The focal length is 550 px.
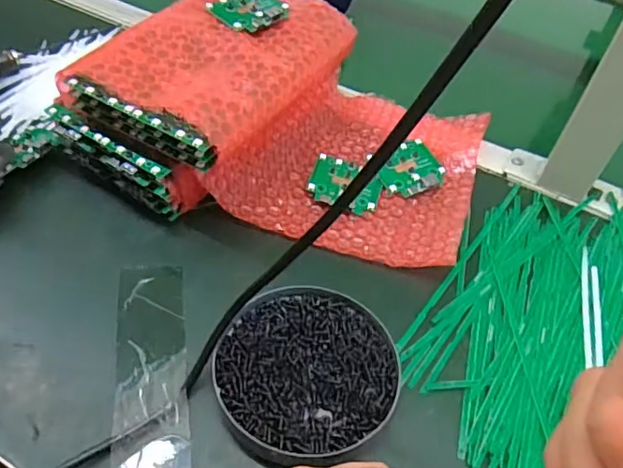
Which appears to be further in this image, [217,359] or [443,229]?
[443,229]

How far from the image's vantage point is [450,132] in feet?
1.693

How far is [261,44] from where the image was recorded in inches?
17.22

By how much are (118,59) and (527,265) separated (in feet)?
1.125

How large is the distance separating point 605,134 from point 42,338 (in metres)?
0.437

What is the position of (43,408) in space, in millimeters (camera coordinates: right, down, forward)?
(-162, 105, 323)

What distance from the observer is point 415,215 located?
449 millimetres

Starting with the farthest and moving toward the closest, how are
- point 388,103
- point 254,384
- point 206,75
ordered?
1. point 388,103
2. point 206,75
3. point 254,384

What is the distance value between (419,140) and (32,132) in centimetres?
33.8

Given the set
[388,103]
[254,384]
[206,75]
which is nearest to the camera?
[254,384]

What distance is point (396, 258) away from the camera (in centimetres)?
41.1

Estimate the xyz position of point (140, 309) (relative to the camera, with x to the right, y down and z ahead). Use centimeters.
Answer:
(-11.8, 5.2, 37.4)

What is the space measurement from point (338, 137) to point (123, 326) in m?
0.257

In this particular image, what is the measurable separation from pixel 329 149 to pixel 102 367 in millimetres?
268

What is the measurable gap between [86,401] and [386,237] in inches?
9.53

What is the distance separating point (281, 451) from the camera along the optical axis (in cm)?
29.8

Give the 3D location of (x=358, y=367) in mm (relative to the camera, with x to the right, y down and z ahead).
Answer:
(29, 82, 337)

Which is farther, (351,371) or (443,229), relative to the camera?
(443,229)

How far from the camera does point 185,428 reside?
319 millimetres

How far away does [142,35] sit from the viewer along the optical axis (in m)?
0.421

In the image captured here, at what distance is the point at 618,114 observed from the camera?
0.419 m

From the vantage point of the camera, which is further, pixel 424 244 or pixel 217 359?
pixel 424 244

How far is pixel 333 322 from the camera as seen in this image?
1.167ft
